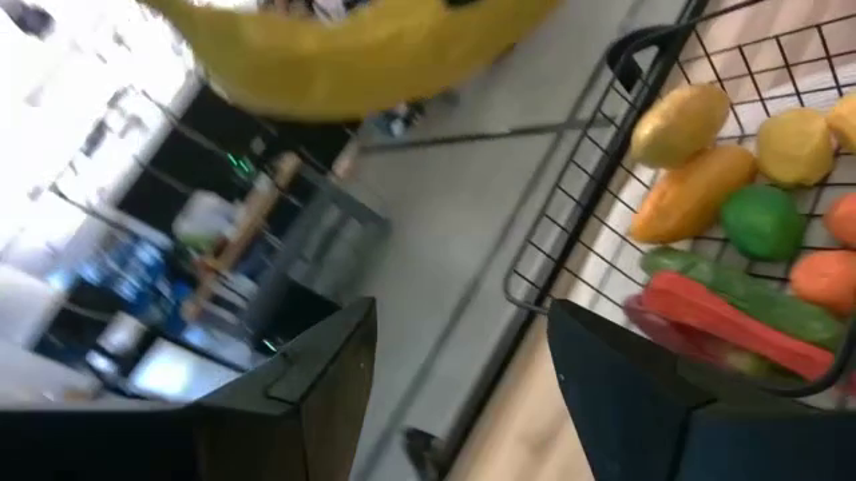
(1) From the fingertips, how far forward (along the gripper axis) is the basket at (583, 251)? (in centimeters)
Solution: 36.0cm
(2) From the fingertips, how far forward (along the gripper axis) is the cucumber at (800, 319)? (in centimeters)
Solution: 14.2cm
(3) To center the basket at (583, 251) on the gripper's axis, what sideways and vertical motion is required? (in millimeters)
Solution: 161mm to the right, 119mm down
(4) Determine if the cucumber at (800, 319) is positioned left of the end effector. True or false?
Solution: false
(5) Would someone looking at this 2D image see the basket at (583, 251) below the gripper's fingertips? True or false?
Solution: false
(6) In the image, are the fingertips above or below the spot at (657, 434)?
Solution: above
